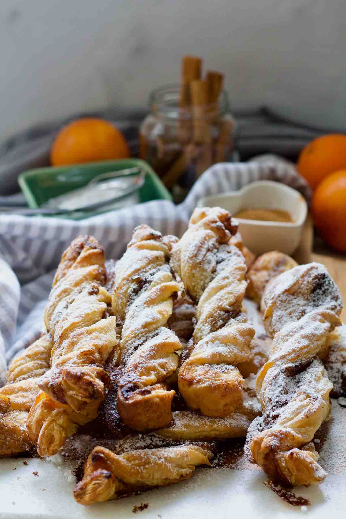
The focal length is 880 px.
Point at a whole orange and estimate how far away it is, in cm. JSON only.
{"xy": [87, 142], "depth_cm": 87.4}
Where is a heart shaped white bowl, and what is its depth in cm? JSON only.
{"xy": [266, 201], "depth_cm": 77.6}
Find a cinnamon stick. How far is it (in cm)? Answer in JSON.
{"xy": [185, 95], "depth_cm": 82.9}
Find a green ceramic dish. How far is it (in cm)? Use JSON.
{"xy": [79, 178], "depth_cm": 83.7}
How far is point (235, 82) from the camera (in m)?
0.962
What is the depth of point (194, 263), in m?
0.589
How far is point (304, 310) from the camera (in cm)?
58.5
